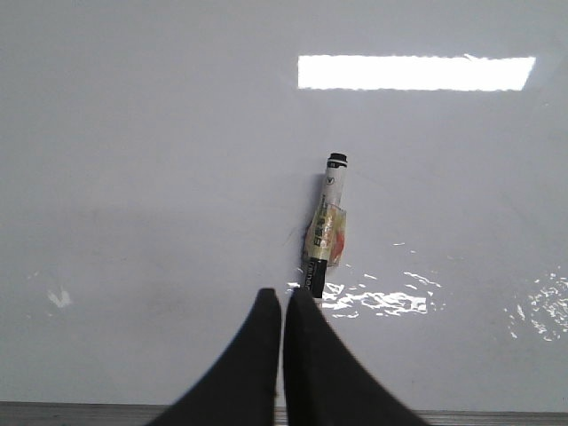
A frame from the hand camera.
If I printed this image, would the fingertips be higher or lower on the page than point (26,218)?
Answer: lower
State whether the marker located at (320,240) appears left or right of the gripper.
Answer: right
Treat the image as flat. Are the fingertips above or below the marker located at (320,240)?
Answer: below
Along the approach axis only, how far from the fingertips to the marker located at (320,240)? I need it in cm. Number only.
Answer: 18.8
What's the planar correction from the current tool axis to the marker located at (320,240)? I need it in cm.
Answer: right by 2.9, then down by 7.0
